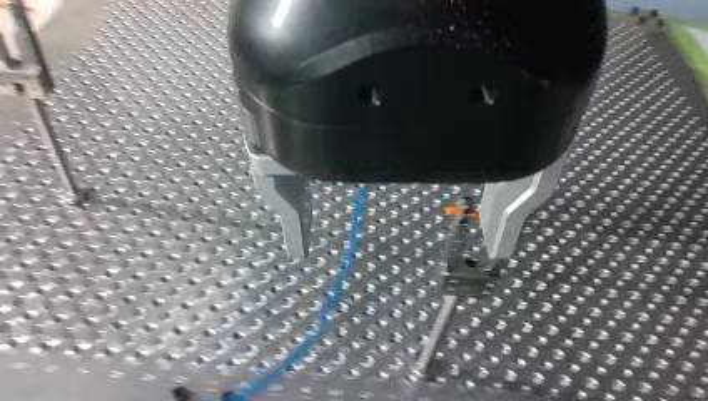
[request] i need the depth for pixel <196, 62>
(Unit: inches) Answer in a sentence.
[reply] The camera is 22.2 inches from pixel <196, 62>.
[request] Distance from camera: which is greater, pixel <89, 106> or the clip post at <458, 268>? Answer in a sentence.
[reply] Pixel <89, 106> is farther.
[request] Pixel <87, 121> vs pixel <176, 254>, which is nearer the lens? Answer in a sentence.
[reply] That's pixel <176, 254>.
